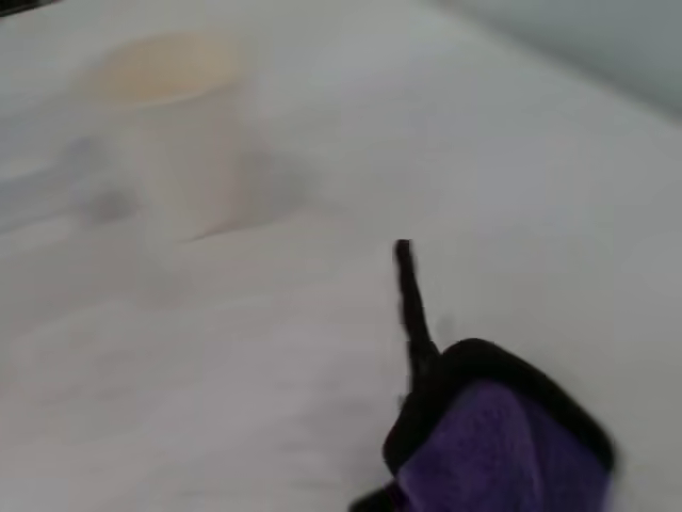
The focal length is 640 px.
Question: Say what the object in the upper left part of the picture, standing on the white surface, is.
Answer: It is a pale cup, blurred in the photo.

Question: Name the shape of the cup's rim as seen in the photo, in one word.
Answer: Oval

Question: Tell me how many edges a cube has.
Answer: Twelve edges

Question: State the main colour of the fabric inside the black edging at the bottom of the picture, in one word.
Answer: Purple

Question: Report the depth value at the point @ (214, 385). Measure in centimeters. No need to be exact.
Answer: 29 cm

